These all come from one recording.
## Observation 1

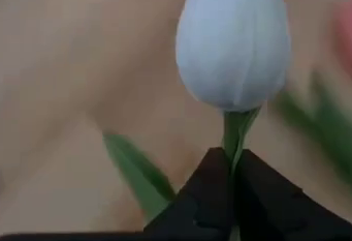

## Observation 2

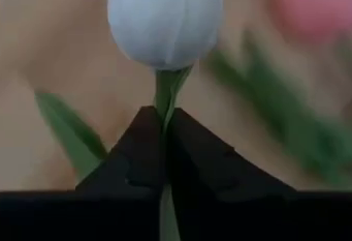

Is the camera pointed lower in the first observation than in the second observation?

no

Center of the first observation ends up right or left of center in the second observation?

left

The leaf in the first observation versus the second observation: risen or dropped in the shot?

dropped

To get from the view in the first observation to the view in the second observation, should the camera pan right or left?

right

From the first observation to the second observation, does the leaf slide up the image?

yes

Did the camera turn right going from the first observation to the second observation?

yes

